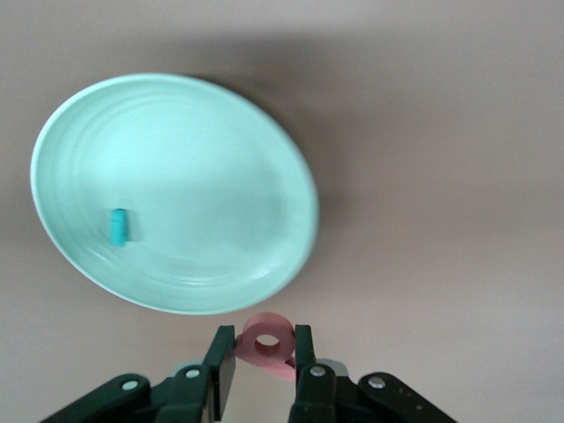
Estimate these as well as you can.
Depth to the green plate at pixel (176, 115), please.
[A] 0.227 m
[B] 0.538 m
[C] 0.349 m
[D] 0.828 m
A
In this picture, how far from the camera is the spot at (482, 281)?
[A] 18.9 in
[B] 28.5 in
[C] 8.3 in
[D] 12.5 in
D
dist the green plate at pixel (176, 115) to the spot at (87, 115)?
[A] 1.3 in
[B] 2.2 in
B
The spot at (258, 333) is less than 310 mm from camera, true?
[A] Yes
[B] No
A
